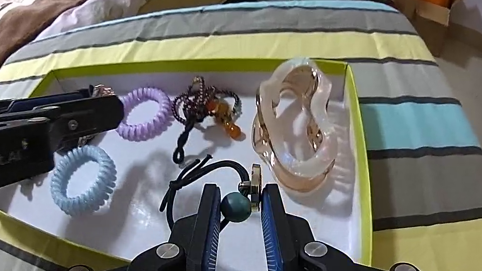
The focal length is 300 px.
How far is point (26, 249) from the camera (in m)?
0.16
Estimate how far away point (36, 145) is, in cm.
8.0
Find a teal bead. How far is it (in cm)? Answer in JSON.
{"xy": [235, 208], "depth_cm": 11.2}
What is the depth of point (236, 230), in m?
0.16
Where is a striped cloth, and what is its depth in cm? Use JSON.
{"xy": [438, 209], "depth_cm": 14.5}
